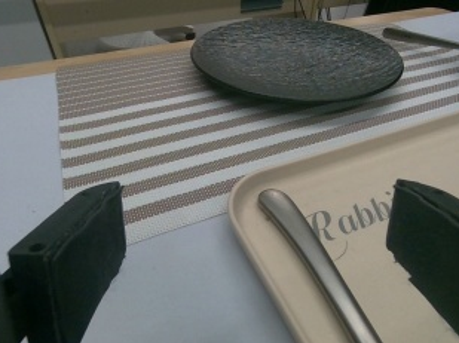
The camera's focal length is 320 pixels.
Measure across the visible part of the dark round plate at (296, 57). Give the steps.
Physical size ≈ 20.0 cm
Edges: (192, 60), (401, 60)
Apparent size = 401 − 192 = 209 px
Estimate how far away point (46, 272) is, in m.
0.061
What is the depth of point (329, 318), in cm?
14.4
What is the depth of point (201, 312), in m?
0.149
